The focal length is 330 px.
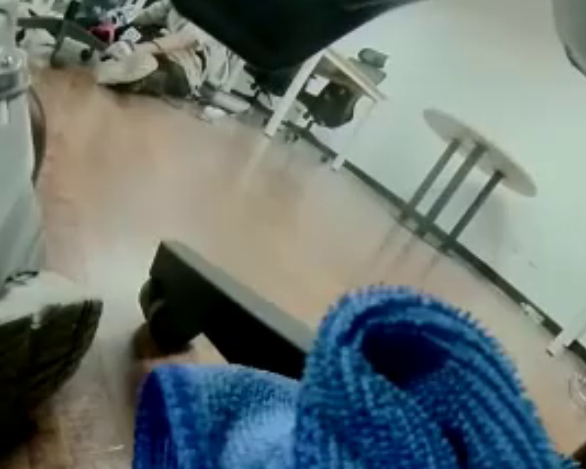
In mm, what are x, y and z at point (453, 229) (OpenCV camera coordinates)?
(1242, -88, 2447)

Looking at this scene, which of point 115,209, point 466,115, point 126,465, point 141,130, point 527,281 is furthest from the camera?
point 466,115

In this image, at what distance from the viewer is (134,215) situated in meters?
0.560

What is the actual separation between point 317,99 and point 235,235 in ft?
9.734

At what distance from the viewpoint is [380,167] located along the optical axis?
308.6 centimetres

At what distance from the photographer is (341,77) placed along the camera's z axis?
2.941 m

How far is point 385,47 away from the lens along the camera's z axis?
3354mm

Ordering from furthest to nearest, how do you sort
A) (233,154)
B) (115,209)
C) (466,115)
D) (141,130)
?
(466,115) > (233,154) > (141,130) > (115,209)

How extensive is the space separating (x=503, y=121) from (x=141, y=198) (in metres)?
2.790

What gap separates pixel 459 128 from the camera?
2100mm

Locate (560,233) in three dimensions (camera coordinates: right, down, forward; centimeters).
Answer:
(193.5, -11.8, 195.4)

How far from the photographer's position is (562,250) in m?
1.916

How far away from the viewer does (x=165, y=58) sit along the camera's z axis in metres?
1.722

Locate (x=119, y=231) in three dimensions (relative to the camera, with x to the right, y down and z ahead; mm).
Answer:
(-250, -13, 495)

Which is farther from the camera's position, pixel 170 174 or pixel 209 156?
pixel 209 156

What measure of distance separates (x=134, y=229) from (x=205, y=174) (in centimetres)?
47.3

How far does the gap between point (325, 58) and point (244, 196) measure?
2066 millimetres

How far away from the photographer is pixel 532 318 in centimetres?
181.1

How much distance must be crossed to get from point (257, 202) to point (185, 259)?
0.704 metres

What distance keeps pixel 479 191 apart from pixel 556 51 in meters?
1.486

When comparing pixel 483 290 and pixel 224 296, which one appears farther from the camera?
pixel 483 290

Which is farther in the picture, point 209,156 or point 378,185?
point 378,185

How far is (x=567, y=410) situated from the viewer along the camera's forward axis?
0.626m
